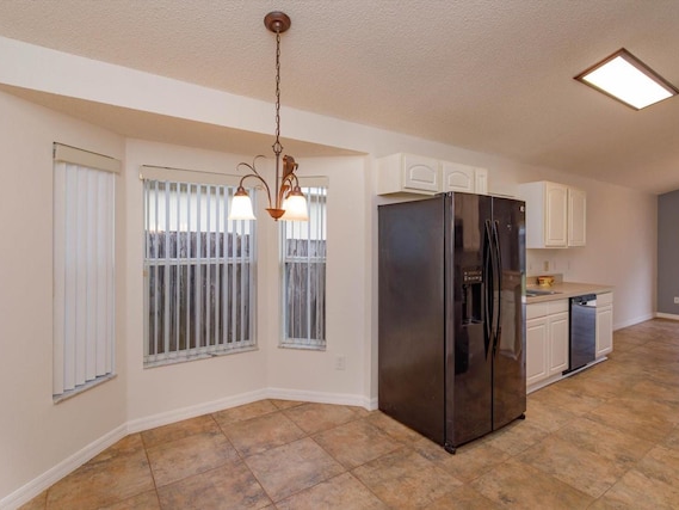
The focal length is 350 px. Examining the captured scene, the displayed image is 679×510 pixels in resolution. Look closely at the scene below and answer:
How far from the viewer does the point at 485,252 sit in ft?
8.28

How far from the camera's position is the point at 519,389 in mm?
2807

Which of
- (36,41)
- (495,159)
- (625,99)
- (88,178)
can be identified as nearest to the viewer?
(36,41)

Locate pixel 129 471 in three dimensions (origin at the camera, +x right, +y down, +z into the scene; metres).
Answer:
(-1.33, 1.37, 2.26)

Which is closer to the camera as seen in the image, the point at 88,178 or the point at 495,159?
the point at 88,178

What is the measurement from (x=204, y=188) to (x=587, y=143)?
417 cm

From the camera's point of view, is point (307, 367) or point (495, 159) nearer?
point (307, 367)

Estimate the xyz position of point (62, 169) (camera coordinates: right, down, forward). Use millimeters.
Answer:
(-1739, -541, 2257)

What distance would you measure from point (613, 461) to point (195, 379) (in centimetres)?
313

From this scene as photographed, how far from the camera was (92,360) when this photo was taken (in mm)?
2449

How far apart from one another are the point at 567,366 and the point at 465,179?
2.35 meters

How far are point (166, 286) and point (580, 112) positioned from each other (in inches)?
156

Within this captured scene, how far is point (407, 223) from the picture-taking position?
2.74 m

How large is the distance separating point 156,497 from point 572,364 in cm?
400

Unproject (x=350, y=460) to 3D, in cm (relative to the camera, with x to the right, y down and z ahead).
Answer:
(8, 137, 235)

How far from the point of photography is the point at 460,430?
7.94ft

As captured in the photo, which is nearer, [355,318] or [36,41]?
[36,41]

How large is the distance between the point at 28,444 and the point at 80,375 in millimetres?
432

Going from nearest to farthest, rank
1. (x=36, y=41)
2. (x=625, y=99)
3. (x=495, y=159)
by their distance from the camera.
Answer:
(x=36, y=41) → (x=625, y=99) → (x=495, y=159)

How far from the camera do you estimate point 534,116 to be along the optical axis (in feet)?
10.4

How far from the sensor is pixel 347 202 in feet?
10.3

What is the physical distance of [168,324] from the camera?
2.88 metres

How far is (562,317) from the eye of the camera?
366cm
